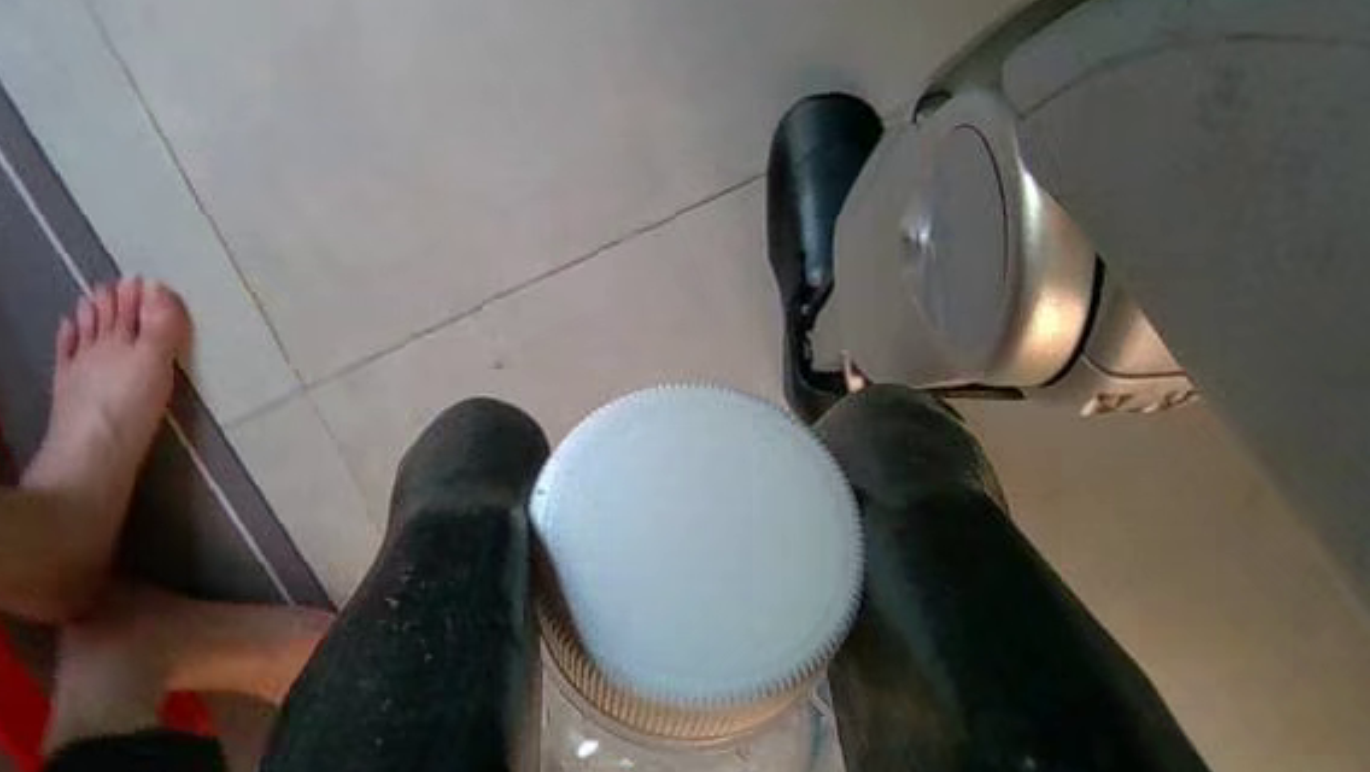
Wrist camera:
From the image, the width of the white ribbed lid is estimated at 0.9in.
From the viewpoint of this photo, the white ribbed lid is 3.0in away.
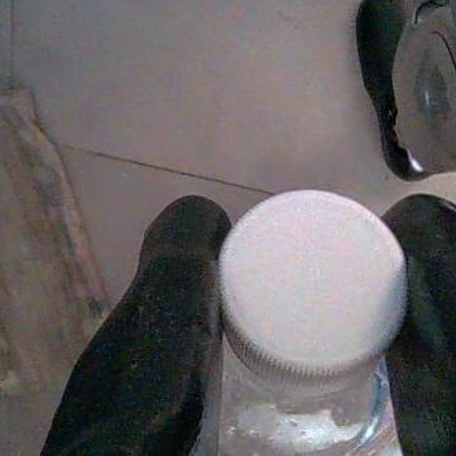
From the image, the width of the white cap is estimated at 1.0in.
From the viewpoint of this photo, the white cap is 3.2in away.
